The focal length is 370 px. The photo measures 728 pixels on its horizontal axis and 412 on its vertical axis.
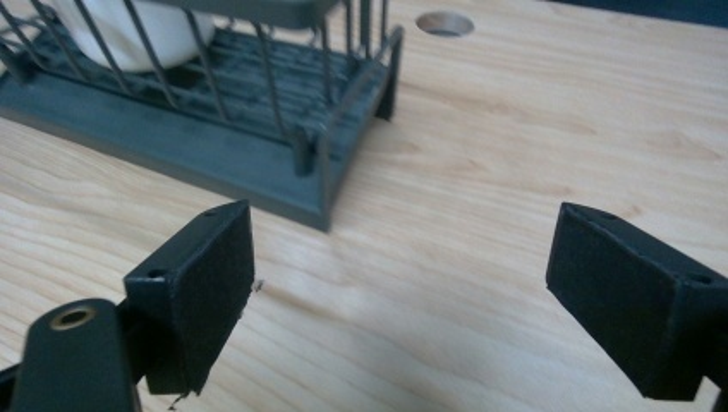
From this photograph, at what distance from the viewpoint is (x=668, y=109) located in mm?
244

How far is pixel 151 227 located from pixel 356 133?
0.355ft

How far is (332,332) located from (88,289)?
0.346ft

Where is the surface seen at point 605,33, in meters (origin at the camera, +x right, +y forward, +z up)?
(0.204, 0.312, 0.145)

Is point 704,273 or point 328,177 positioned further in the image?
point 328,177

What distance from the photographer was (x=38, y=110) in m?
0.213

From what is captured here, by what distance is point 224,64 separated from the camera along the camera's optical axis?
0.694 feet

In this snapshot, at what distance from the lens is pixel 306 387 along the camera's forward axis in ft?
0.440

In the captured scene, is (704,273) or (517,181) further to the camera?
(517,181)

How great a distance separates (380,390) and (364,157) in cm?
12.2

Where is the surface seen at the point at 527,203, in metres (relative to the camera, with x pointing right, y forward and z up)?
(0.084, 0.190, 0.001)

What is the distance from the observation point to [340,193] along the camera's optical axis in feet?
0.633

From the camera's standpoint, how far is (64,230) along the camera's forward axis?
176 mm

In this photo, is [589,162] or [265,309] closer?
[265,309]

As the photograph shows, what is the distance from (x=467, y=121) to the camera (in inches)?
9.16

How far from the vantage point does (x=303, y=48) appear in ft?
0.697

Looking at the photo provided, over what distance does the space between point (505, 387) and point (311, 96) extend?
155 millimetres
